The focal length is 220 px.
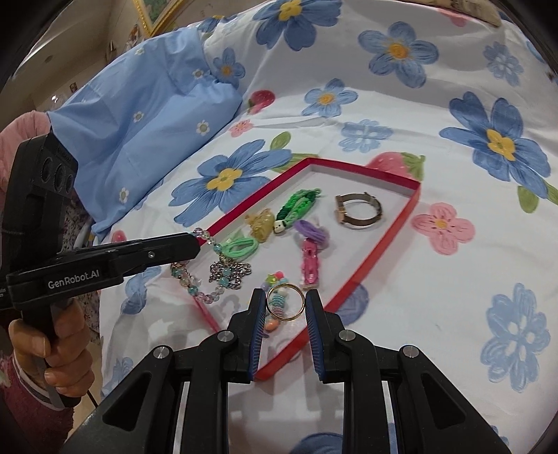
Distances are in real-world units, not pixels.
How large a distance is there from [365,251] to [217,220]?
0.224 meters

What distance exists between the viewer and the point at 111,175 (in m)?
0.482

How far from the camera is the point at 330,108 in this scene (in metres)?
0.430

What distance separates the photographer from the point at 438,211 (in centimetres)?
21.8

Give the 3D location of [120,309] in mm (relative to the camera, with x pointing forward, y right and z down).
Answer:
(258, -261, 112)

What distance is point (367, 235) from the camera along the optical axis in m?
0.234

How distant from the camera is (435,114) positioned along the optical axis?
309 millimetres

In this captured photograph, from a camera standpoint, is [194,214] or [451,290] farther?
[194,214]

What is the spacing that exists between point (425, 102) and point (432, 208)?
0.976 ft

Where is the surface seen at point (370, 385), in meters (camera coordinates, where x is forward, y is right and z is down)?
(0.051, 0.027, 0.045)

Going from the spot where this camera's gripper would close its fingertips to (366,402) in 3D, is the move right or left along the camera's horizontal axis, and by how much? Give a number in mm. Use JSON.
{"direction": "right", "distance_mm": 23}

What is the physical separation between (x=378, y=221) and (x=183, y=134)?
0.586 m

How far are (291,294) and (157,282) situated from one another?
170 mm

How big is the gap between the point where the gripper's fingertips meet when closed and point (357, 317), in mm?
83

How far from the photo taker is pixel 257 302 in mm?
104

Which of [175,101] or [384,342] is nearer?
[384,342]

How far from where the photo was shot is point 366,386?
51 mm

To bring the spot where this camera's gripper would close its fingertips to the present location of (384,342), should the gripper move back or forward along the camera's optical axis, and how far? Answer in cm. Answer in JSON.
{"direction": "forward", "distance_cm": 1.9}

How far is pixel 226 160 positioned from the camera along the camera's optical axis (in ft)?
1.599

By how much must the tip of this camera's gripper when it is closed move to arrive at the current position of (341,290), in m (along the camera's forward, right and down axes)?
(0.040, 0.047, 0.005)

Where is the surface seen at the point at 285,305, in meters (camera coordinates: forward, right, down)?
(0.204, 0.002, 0.064)

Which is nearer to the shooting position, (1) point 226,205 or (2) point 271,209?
(2) point 271,209

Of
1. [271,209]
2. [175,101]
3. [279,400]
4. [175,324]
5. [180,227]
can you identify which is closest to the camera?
[279,400]

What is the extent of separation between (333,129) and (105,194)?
677mm

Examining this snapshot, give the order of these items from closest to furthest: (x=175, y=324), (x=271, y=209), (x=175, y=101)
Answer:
(x=175, y=324) < (x=271, y=209) < (x=175, y=101)

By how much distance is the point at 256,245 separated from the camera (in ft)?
0.902

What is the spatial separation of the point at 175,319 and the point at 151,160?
51.7 cm
